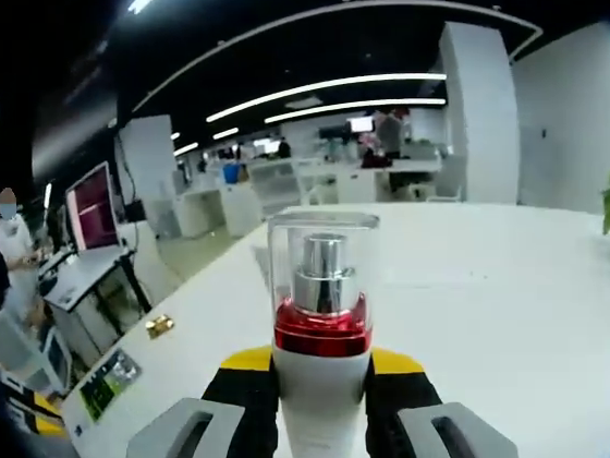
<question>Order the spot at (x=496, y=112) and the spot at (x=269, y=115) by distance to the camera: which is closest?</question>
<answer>the spot at (x=496, y=112)</answer>
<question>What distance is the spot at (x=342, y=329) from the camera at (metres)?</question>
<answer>0.07 m</answer>
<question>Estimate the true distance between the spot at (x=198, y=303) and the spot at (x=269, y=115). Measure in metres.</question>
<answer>4.58 m</answer>
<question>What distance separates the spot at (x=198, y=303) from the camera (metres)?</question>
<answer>0.45 m</answer>
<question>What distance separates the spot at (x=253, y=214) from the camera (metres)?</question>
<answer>2.64 m</answer>
